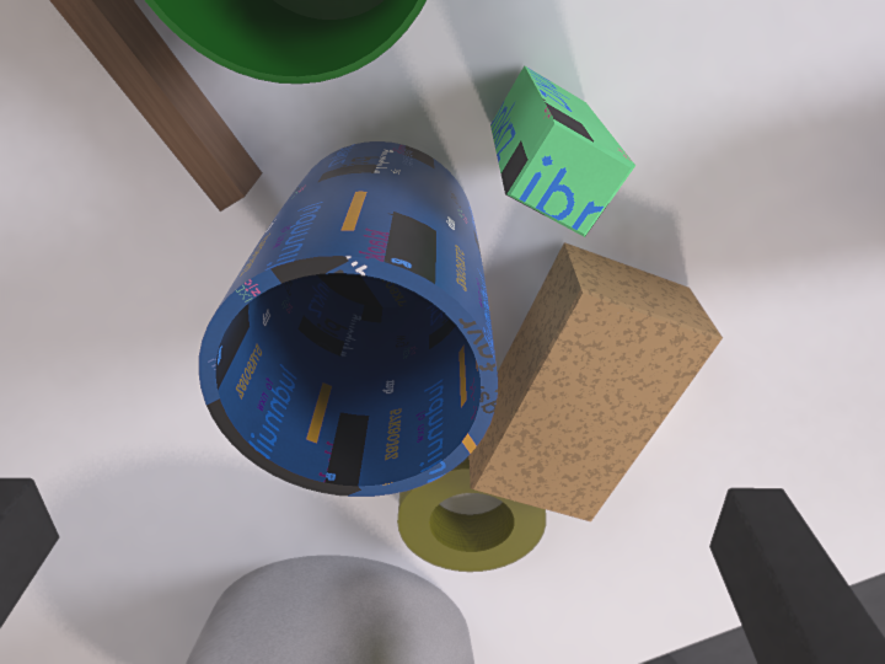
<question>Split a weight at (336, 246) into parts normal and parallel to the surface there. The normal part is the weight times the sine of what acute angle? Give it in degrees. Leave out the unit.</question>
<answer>0</answer>
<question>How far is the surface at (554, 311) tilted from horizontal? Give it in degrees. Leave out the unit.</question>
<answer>90</answer>
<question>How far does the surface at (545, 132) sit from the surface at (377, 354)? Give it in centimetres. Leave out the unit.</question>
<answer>9</answer>
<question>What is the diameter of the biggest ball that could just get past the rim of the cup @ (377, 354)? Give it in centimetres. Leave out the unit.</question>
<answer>5</answer>
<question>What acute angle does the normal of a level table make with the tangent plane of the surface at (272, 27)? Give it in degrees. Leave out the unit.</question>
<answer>7</answer>
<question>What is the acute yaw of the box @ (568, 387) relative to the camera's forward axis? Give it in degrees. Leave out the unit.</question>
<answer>20</answer>
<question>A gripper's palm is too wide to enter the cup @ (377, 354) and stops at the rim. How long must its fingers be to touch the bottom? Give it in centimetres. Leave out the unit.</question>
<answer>8</answer>
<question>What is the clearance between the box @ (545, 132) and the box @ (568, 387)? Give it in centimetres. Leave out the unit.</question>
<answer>3</answer>
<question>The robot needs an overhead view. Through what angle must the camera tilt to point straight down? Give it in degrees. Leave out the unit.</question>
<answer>32</answer>
